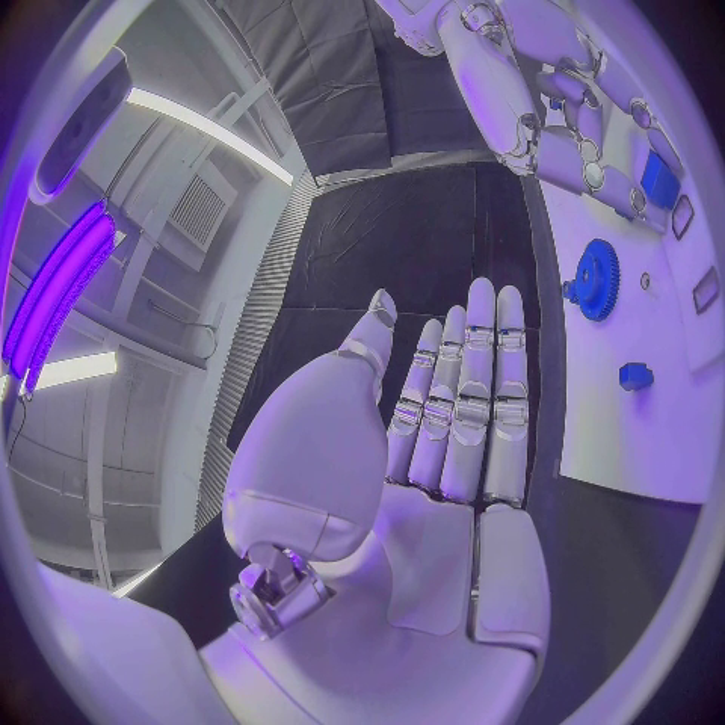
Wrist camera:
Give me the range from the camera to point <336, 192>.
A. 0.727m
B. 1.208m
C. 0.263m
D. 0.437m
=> B.
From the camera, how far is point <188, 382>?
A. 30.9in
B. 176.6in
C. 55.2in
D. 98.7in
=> C.
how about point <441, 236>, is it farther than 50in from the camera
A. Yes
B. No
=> B.
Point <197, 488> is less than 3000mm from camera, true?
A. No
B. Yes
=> B.
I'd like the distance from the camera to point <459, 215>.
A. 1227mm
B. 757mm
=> B.
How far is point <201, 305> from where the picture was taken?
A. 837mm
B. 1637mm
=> B.
